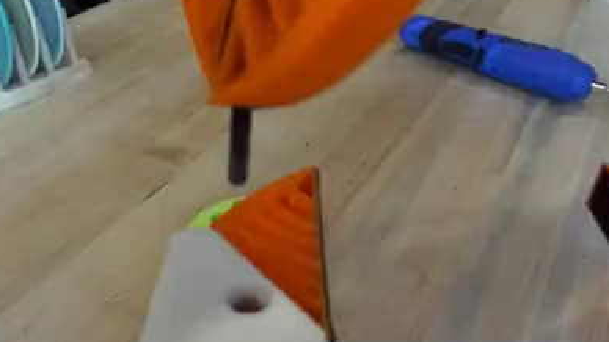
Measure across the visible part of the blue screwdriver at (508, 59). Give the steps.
Actual size ≈ 4.1 cm
Edge pixels: (501, 80), (515, 40)
Apparent size = √((515 − 501)² + (80 − 40)²) = 42 px
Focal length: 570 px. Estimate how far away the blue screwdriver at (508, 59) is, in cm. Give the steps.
Distance = focal length × actual size ÷ apparent size = 570 × 4.1 ÷ 42 = 55.6 cm
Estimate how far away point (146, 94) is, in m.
0.55
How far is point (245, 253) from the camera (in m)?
0.15
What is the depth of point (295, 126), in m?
0.51
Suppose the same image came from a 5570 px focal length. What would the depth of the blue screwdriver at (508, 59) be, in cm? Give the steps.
Distance = focal length × actual size ÷ apparent size = 5570 × 4.1 ÷ 42 = 543.7 cm
